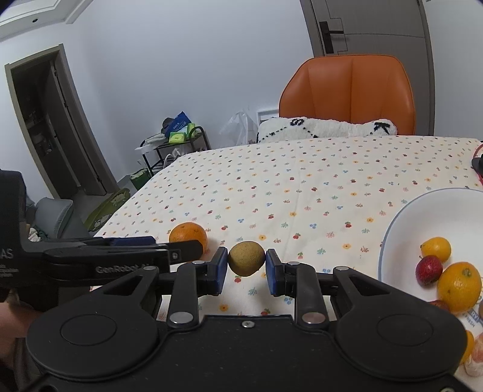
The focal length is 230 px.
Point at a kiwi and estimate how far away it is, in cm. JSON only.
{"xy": [247, 255], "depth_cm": 12.7}
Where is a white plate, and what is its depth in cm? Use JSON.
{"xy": [401, 241], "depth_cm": 14.8}
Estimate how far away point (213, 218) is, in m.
0.292
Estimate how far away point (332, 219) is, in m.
0.232
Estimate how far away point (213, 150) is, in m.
0.511
